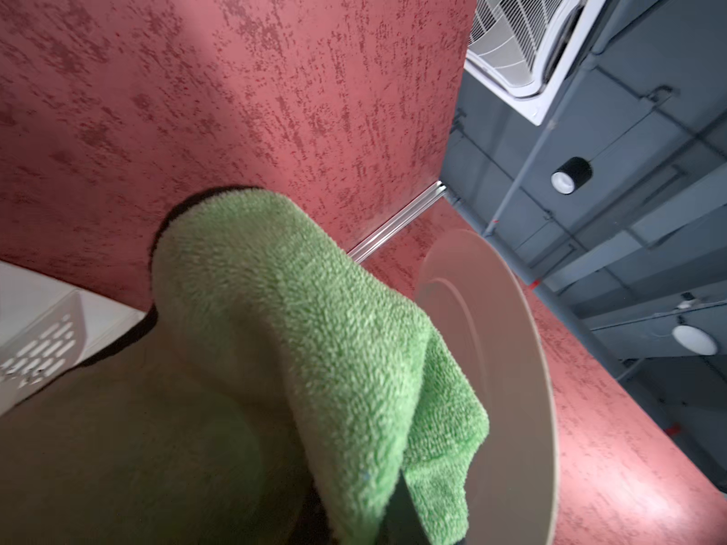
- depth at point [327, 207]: 62.8 centimeters
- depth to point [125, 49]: 24.7 centimeters
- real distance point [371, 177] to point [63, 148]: 47.7 centimeters
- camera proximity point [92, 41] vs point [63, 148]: Point [92, 41]
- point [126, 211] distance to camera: 35.6 centimeters
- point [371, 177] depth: 64.1 centimeters
